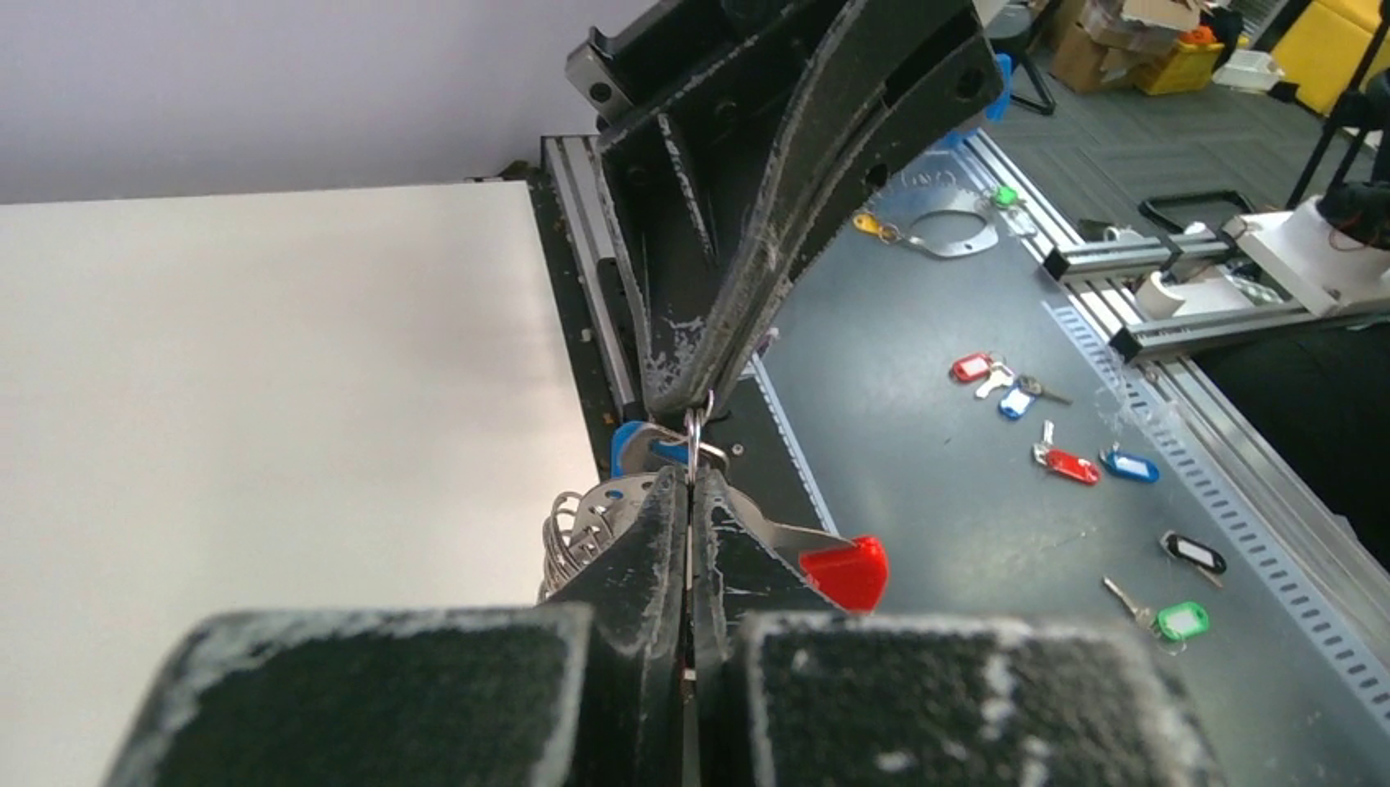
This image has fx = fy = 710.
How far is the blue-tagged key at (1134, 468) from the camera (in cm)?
59.2
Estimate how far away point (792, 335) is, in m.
0.651
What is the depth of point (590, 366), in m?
0.600
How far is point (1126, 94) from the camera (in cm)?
305.3
